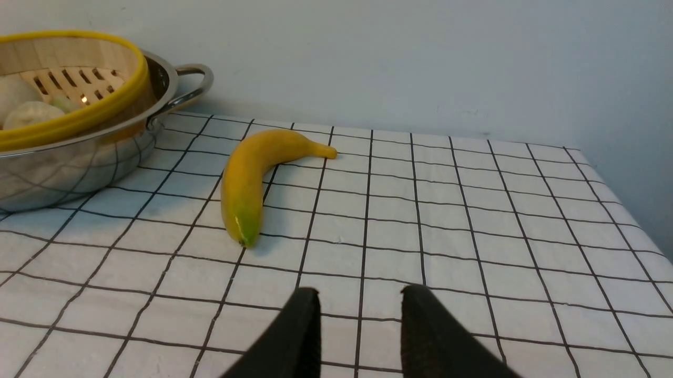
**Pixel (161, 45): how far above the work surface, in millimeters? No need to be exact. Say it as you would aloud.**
seventy-four millimetres

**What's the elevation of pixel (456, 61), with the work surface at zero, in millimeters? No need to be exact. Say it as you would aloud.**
ninety-two millimetres

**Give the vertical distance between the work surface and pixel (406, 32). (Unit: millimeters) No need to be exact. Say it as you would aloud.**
one hundred eighteen millimetres

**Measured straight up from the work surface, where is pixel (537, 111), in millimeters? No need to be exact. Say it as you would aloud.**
forty-three millimetres

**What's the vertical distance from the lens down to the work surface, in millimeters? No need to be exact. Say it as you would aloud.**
two hundred fifty-six millimetres

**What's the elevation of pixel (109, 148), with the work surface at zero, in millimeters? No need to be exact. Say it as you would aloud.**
forty-nine millimetres

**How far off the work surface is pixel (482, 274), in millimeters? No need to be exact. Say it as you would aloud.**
zero millimetres

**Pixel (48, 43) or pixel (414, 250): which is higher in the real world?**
pixel (48, 43)

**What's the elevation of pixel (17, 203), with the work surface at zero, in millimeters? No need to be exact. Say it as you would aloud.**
sixteen millimetres

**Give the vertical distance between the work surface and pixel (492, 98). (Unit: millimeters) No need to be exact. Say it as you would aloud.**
fifty-four millimetres

